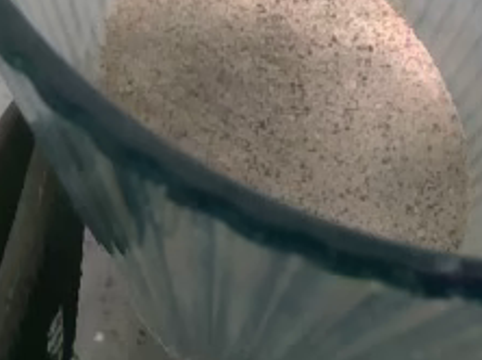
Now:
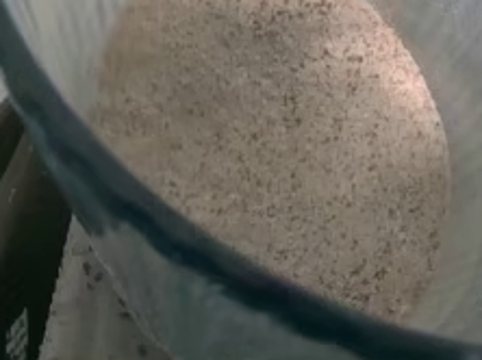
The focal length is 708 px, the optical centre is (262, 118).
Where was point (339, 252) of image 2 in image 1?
hidden
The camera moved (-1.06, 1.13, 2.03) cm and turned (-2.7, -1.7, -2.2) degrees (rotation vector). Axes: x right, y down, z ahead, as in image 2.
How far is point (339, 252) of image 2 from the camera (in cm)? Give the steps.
In image 1: hidden, so can't triangulate
Depth ≈ 15.1 cm
